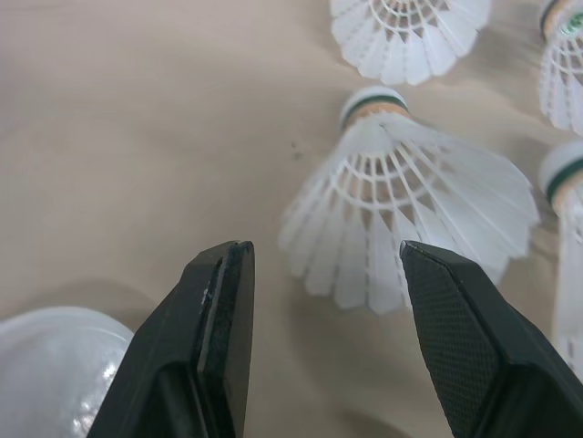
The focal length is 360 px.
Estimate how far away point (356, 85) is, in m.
0.153
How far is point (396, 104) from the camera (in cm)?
13.7
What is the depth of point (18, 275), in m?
0.103
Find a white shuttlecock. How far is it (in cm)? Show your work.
Position in the image: (401, 210)
Edges: (315, 171), (502, 275)
Apparent size = √((502 − 315)² + (275 − 171)²) = 214 px
True size ≈ 6.7 cm
Distance from the camera = focal length × true size / apparent size = 360 × 6.7 / 214 = 11.3 cm
